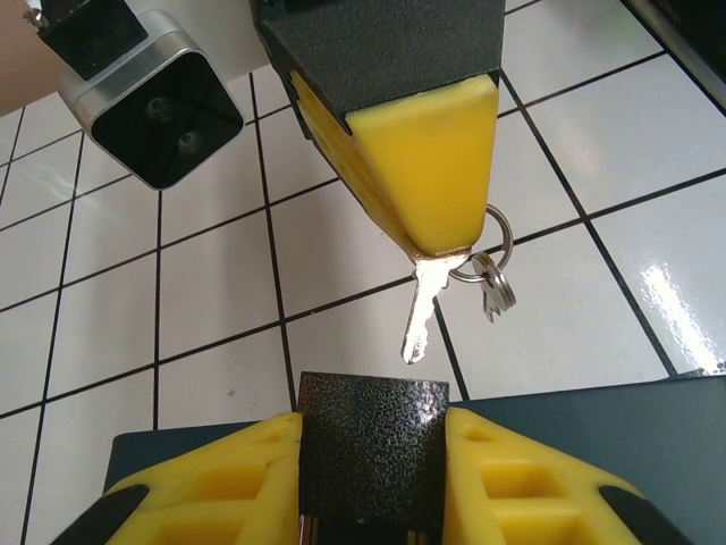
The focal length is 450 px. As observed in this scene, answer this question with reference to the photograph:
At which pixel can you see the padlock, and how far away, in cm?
(373, 449), 8.6 cm

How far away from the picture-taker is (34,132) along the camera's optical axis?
511mm

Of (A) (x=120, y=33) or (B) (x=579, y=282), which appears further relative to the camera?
(B) (x=579, y=282)

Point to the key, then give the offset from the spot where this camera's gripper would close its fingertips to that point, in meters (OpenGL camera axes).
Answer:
(420,311), offset (0.013, 0.026, -0.012)

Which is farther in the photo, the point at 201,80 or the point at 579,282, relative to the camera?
the point at 579,282

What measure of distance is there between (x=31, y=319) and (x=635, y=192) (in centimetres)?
46.6

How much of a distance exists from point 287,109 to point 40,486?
0.34 metres

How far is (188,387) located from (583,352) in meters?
0.24

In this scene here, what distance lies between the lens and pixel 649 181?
0.26m

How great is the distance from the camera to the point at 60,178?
45.5 centimetres

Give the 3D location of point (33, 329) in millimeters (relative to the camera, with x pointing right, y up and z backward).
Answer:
(-274, -46, -371)

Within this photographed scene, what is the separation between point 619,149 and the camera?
27.9 cm

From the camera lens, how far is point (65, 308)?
0.37 m

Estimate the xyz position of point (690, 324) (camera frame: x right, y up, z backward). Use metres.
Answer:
(0.167, -0.025, -0.226)

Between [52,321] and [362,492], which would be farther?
[52,321]

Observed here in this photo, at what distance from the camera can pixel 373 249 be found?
303 mm

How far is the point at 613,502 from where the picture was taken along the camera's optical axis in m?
0.06

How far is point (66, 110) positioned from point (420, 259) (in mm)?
564

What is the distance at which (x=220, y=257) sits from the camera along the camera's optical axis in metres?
0.34
